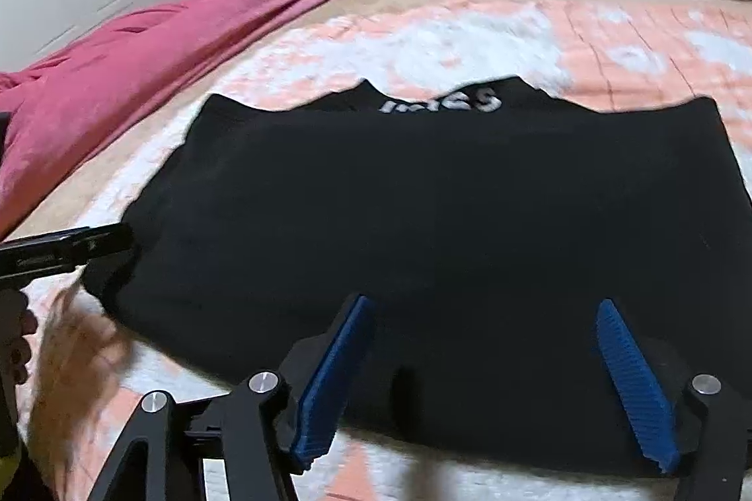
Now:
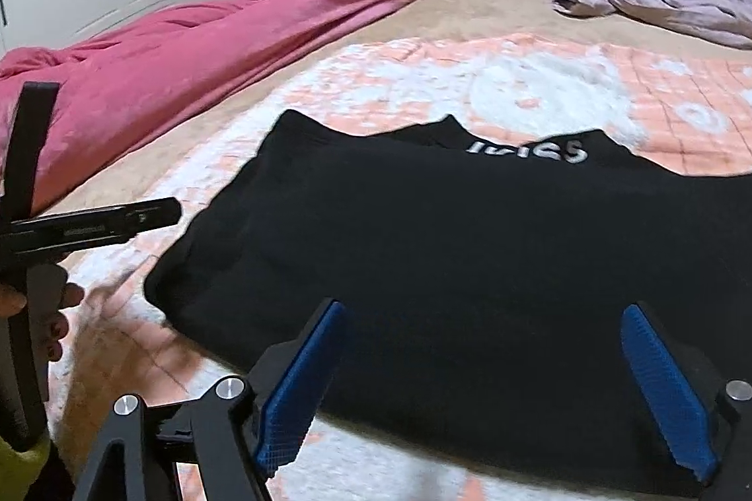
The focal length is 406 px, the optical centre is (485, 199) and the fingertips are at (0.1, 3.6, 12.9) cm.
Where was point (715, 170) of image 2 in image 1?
[643, 105]
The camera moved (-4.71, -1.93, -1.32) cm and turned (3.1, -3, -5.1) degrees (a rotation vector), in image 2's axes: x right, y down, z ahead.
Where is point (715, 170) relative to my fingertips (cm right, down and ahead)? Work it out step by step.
In image 1: (643, 105)
Lens distortion: too large to triangulate
Depth ≈ 30.3 cm
Right of the camera ≈ 19.4 cm
Down from the camera ≈ -2.5 cm
Offset = (right, down, depth) − fingertips = (19.4, -2.5, 30.3) − (0.1, 3.6, 12.9) = (19.3, -6.1, 17.4) cm
Would the fingertips close on that exact spot? no
